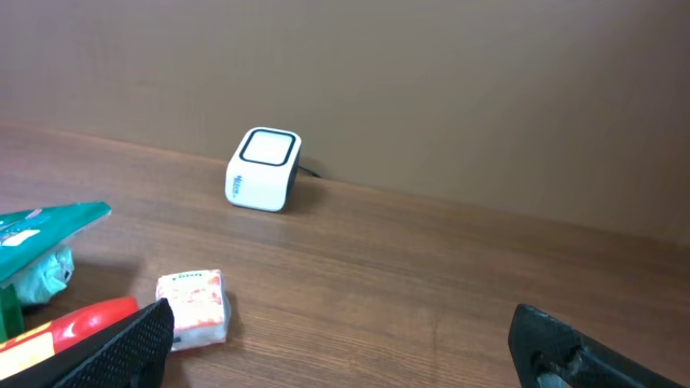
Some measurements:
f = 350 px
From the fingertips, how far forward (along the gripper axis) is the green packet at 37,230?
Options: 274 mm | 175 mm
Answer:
175 mm
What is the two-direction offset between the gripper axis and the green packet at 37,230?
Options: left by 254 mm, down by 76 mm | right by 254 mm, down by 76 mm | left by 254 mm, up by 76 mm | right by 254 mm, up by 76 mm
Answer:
left by 254 mm, down by 76 mm
